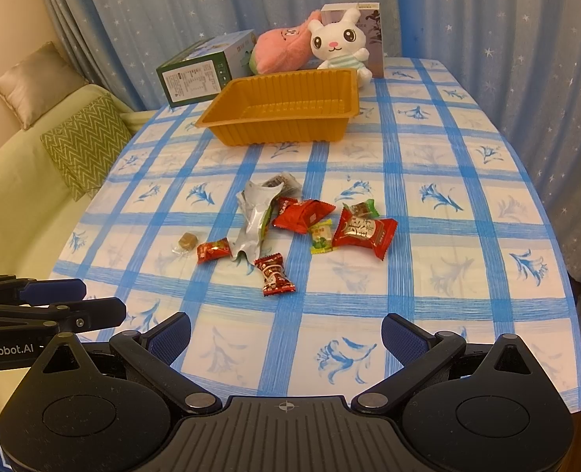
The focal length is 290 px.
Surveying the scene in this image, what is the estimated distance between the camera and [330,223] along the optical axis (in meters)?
0.36

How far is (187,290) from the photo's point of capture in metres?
0.34

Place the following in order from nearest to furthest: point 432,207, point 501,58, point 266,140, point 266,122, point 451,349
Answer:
point 451,349
point 432,207
point 266,122
point 266,140
point 501,58

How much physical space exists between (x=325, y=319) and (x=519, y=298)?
0.742 feet

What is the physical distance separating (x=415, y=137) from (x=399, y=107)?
0.344 ft

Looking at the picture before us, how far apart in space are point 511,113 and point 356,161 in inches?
25.63

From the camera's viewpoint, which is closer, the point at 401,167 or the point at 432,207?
the point at 432,207

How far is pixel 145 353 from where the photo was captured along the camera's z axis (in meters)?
0.07

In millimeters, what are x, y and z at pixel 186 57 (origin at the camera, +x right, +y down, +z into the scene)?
(-260, -454, 614)

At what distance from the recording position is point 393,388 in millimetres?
60

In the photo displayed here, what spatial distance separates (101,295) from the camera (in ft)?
1.18

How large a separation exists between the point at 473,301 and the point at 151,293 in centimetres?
38.6

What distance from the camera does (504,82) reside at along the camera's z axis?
0.60 meters

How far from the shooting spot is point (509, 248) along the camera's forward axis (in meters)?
0.29

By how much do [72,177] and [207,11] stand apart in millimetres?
923

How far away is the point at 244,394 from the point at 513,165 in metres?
0.51

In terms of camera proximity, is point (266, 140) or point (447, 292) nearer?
point (447, 292)

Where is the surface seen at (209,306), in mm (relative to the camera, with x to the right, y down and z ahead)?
(-93, 80, 324)

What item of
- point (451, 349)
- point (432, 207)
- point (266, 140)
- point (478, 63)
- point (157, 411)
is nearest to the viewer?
point (157, 411)

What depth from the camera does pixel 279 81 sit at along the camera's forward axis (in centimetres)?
55.9

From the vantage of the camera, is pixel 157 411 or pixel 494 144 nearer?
pixel 157 411

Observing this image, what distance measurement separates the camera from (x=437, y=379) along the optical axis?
0.216 ft

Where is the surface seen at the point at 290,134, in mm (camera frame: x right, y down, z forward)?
(0, -167, 466)
